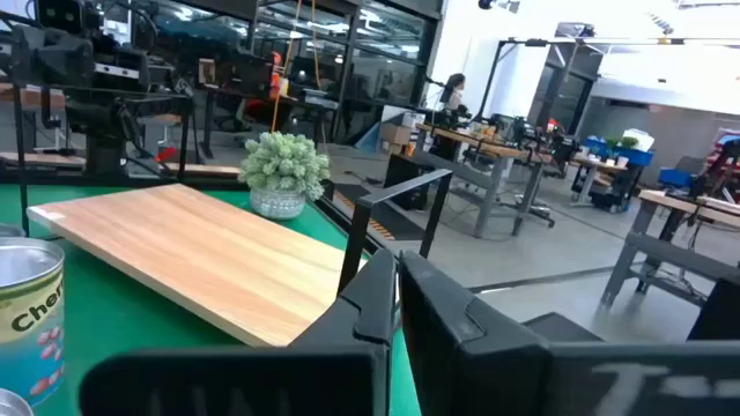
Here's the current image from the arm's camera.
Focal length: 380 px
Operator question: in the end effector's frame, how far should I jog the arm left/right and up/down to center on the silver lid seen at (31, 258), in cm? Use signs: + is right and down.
[-22.5, 5.9]
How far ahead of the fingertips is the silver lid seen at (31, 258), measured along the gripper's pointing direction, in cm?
11.6
